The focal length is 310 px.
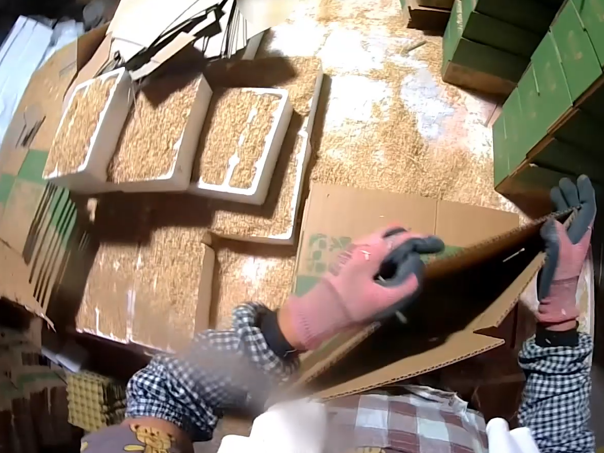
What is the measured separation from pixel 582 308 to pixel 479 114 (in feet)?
1.853

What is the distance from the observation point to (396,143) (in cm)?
67.3

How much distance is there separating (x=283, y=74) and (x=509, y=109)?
0.532 metres

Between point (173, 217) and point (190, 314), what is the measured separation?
20.9 cm

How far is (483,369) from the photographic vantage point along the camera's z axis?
521 mm

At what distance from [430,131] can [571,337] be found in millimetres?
576

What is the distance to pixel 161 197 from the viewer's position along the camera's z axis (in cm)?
66.1

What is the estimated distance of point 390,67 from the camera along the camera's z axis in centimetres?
74.7

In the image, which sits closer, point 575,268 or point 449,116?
point 575,268

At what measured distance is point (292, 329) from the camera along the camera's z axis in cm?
28.1

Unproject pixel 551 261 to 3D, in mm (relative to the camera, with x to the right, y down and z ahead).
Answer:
(249, 32, 242)

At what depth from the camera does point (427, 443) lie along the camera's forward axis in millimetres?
181

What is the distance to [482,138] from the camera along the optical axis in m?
0.664

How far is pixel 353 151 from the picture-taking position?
0.697 meters

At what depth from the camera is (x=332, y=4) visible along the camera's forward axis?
854 mm

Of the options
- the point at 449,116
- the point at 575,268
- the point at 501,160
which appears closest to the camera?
the point at 575,268

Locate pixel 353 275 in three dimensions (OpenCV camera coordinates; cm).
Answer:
(4.5, 4.3, 27.1)

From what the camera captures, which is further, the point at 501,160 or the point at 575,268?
the point at 501,160

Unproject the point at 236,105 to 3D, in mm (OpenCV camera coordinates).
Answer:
(-144, -252, 616)

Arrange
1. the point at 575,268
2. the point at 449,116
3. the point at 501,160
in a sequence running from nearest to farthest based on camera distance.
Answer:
1. the point at 575,268
2. the point at 501,160
3. the point at 449,116

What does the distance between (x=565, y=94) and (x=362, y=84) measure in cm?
51.7

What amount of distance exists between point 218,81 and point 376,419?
78.1 cm
